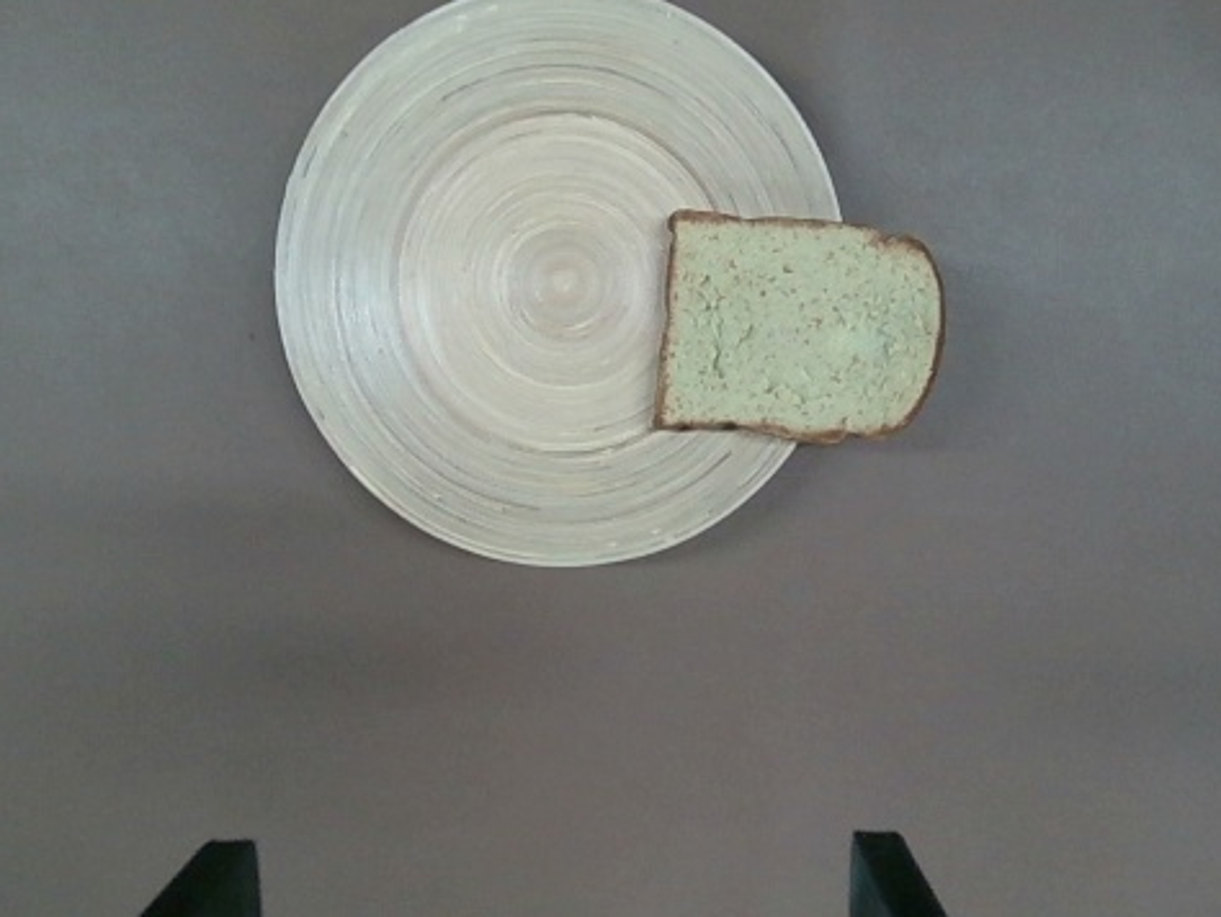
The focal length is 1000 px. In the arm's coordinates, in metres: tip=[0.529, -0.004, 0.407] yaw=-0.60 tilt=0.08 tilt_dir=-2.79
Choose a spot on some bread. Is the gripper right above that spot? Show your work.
Bread: at (799, 325)
Where the gripper would land: (636, 482)
Gap right in the image ≈ 0.085 m
Gap up in the image ≈ 0.085 m
Image right, in the arm's axes = (cos(yaw), sin(yaw)) = (cos(-0.60), sin(-0.60)) = (0.825, -0.565)
Image up, in the arm's axes = (-sin(yaw), cos(yaw)) = (0.565, 0.825)
Move = gap right · image right + gap up · image up = 0.085 · (0.825, -0.565) + 0.085 · (0.565, 0.825) = (0.118, 0.022) m
Target = tip + move = (0.529, -0.004) + (0.118, 0.022) = (0.647, 0.018) m
Length of the move = √(0.118² + 0.022²) = 0.120 m
Lined up (within 0.02 m)? 0.120 ≥ 0.02, so no
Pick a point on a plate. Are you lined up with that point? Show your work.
Plate: at (488, 284)
Where the gripper would land: (636, 482)
Gap right in the image ≈ -0.080 m
Gap up in the image ≈ 0.110 m
Image right, in the arm's axes = (cos(yaw), sin(yaw)) = (cos(-0.60), sin(-0.60)) = (0.825, -0.565)
Image up, in the arm's axes = (-sin(yaw), cos(yaw)) = (0.565, 0.825)
Move = gap right · image right + gap up · image up = -0.080 · (0.825, -0.565) + 0.110 · (0.565, 0.825) = (-0.004, 0.136) m
Target = tip + move = (0.529, -0.004) + (-0.004, 0.136) = (0.525, 0.132) m
Length of the move = √((-0.004)² + 0.136²) = 0.136 m
Lined up (within 0.02 m)? 0.136 ≥ 0.02, so no
